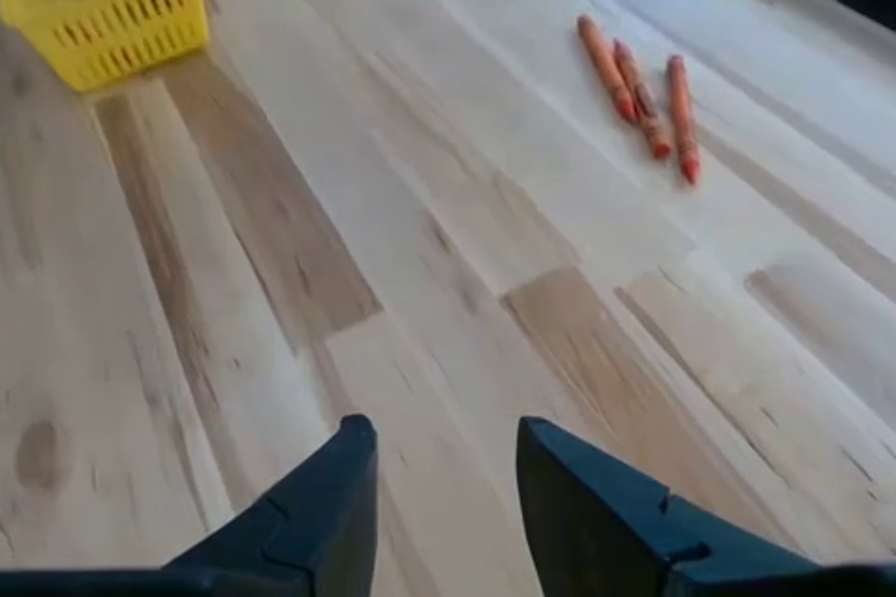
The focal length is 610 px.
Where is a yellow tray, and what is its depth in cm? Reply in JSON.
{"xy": [100, 38], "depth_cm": 34.9}
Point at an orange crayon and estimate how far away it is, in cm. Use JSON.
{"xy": [594, 38], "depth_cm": 34.2}
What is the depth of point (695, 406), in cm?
22.7
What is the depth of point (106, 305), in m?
0.283
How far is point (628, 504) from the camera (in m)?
0.072
